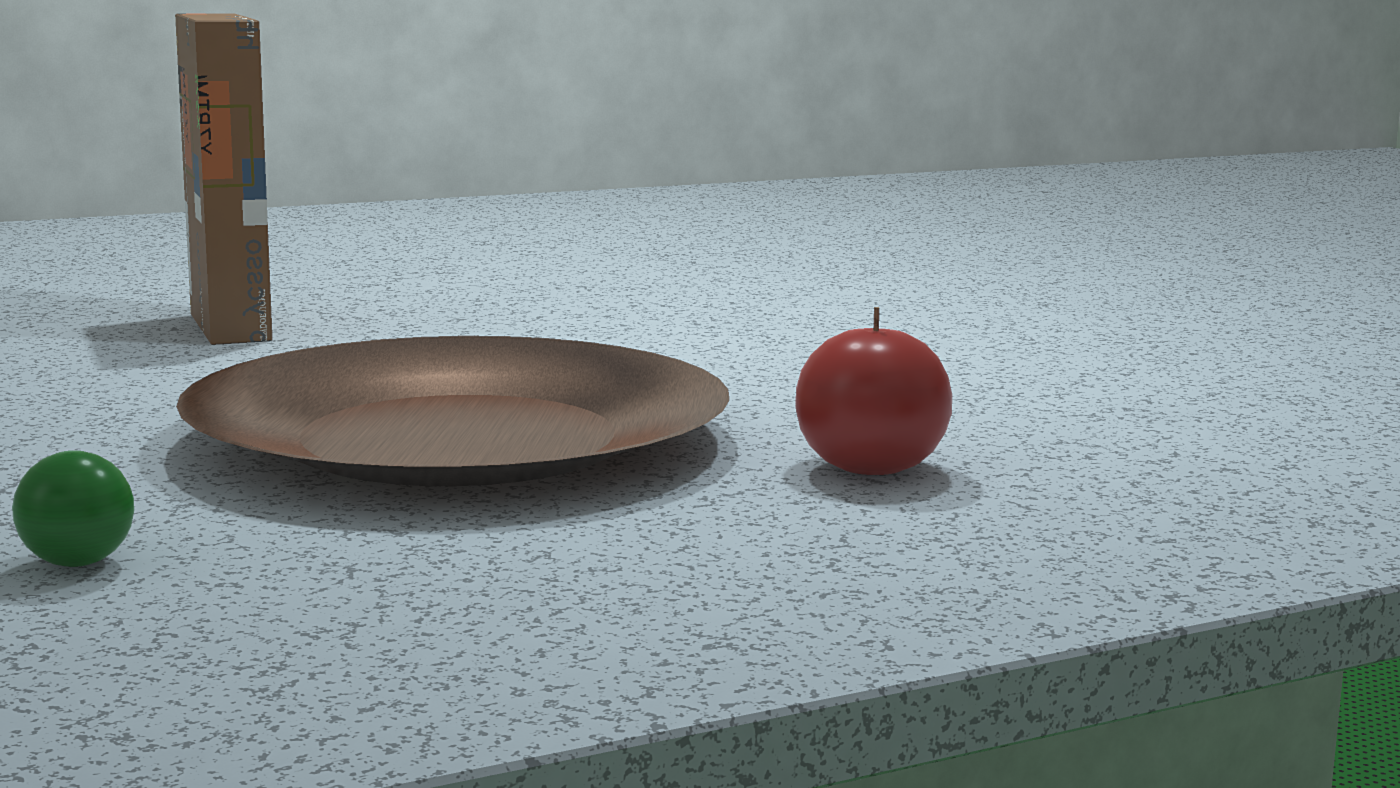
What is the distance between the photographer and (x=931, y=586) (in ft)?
2.255

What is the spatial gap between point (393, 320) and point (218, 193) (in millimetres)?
141

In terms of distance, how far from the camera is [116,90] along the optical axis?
1.523 m

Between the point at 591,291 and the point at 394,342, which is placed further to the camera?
the point at 591,291

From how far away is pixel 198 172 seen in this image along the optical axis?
3.481ft

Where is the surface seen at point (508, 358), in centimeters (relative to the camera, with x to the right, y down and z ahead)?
(-9.9, -1.8, 97.4)

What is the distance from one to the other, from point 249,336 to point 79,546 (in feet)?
1.339

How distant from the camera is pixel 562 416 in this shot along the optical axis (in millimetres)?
906

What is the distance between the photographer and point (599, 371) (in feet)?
3.127

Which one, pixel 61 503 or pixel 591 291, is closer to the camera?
pixel 61 503

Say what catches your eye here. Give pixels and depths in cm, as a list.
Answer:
- ball (73, 508): 67.4 cm
- plate (453, 406): 92.2 cm

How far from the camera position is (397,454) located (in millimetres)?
836

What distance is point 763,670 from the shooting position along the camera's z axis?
1.990 feet

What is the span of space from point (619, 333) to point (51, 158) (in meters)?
0.636

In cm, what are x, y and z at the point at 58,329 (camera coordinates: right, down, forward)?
(-37.7, -3.8, 110.6)

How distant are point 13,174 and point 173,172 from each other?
0.413 ft

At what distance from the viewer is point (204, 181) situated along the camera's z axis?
1047 millimetres

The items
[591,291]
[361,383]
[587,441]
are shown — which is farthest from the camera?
[591,291]
